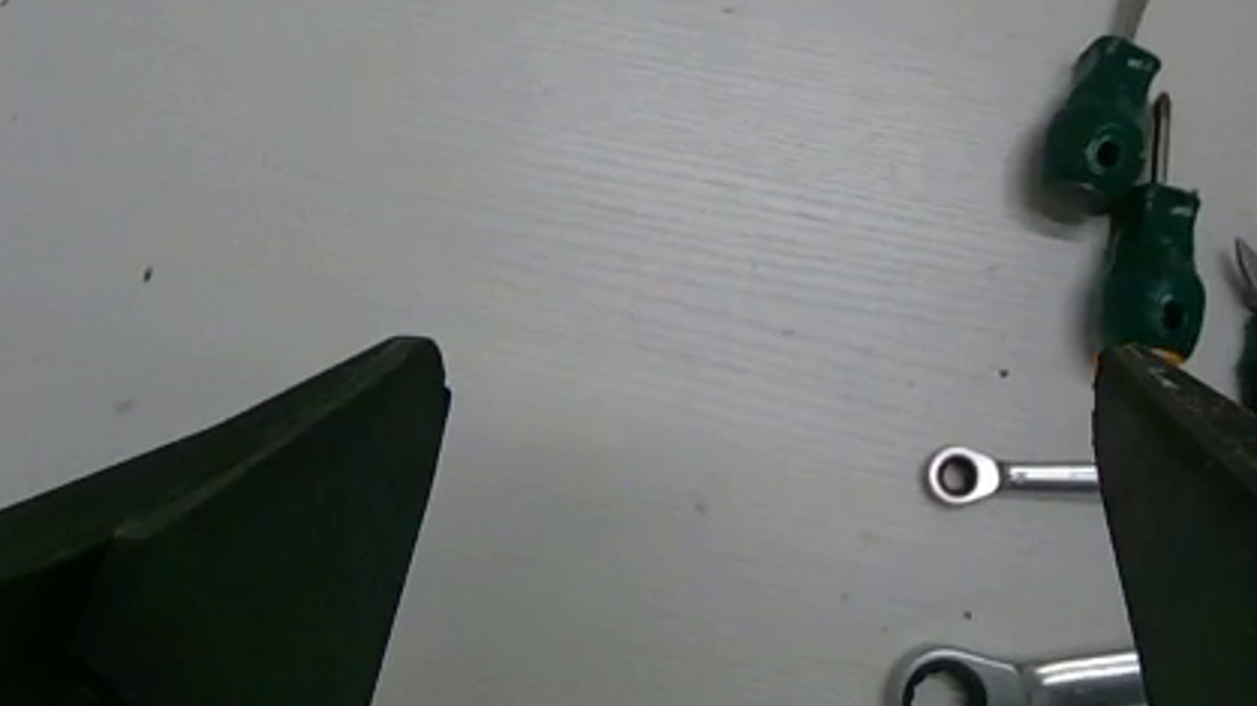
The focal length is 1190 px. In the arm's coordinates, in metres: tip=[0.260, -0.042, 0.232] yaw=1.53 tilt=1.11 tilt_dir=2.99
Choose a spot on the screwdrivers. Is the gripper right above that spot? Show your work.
Screwdrivers: at (1129, 190)
Spot straight below the gripper: (627, 443)
Gap right in the image ~ 0.159 m
Gap up in the image ~ 0.083 m
Image right, in the arm's axes = (cos(yaw), sin(yaw)) = (cos(1.53), sin(1.53)) = (0.041, 0.999)
Image up, in the arm's axes = (-sin(yaw), cos(yaw)) = (-0.999, 0.041)
Move = gap right * image right + gap up * image up = 0.159 * (0.041, 0.999) + 0.083 * (-0.999, 0.041) = (-0.076, 0.162) m
Target = tip + move = (0.260, -0.042) + (-0.076, 0.162) = (0.184, 0.120) m
Length of the move = sqrt((-0.076)**2 + 0.162**2) = 0.179 m
Lined up (within 0.02 m)? 0.179 >= 0.02, so no
